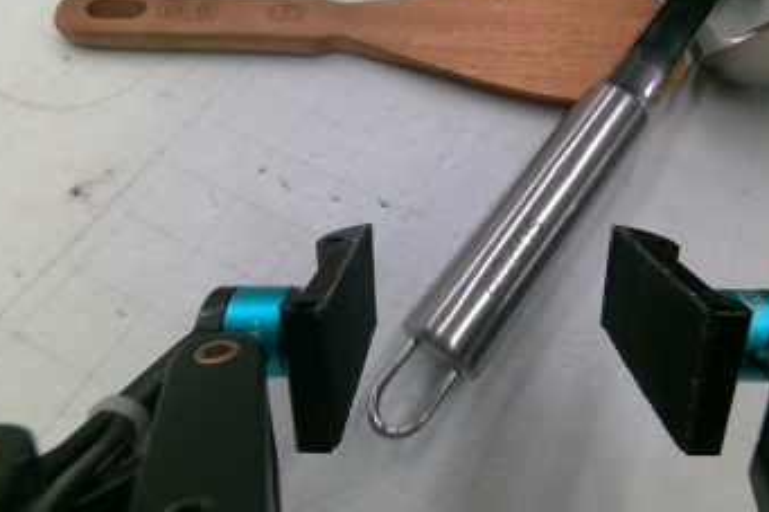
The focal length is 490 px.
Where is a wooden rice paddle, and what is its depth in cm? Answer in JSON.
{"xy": [526, 32], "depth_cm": 18.2}
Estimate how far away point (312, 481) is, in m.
0.112
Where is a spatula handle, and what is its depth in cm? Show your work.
Position in the image: (129, 19)
Edges: (57, 15), (341, 26)
Apparent span = √((341 − 57)² + (26 − 15)²) = 284 px
Actual span ≈ 9.6 cm
Depth = focal length × actual span / apparent span = 490 × 9.6 / 284 = 16.6 cm
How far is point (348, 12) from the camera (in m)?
0.178
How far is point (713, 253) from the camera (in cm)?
15.0
